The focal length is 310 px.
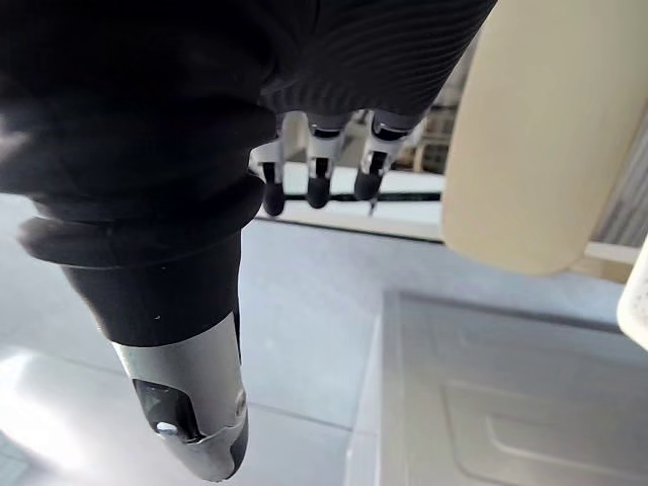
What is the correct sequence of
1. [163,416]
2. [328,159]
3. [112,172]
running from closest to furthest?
1. [112,172]
2. [163,416]
3. [328,159]

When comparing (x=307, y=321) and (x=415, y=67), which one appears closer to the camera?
(x=415, y=67)

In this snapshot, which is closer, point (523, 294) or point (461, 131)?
point (461, 131)

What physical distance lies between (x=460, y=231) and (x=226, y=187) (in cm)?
46.6

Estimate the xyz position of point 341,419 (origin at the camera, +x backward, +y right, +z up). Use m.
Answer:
(-0.936, 0.076, -0.505)

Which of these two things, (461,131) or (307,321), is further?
(307,321)

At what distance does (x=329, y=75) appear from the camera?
0.072 m

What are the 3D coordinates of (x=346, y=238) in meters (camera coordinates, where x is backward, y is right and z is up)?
(-0.666, 0.066, 0.036)

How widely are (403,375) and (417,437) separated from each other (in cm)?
10.1

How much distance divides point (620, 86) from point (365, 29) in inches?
17.75

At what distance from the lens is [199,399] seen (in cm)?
6.6

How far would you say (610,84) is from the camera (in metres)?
0.333

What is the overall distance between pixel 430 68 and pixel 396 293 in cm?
64.1

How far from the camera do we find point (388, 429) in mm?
402

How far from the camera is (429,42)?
0.068 meters

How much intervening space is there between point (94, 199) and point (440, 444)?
456mm

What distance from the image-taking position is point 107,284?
5.2cm

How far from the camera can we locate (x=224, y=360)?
0.223ft

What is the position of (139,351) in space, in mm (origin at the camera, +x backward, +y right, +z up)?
(-59, -34, -19)

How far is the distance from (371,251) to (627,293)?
0.401 meters

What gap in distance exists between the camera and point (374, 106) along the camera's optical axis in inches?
3.48

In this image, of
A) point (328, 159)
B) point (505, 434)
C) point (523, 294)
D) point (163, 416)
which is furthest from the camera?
point (523, 294)

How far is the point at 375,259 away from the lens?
66.6 cm
